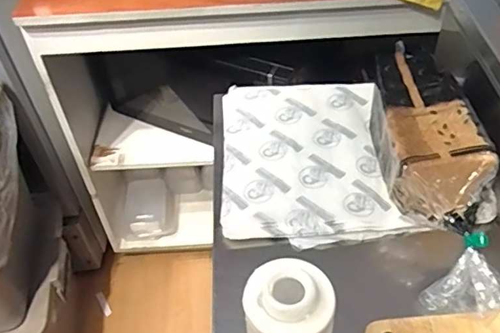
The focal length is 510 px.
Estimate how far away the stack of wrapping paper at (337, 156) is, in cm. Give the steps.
Opposite edges: (219, 222), (429, 223)
Real span ≈ 31.8 cm
Apparent span = sqrt((429 - 219)^2 + (223 - 222)^2) = 210 px
Distance = focal length * real span / apparent span = 510 * 31.8 / 210 = 77.2 cm
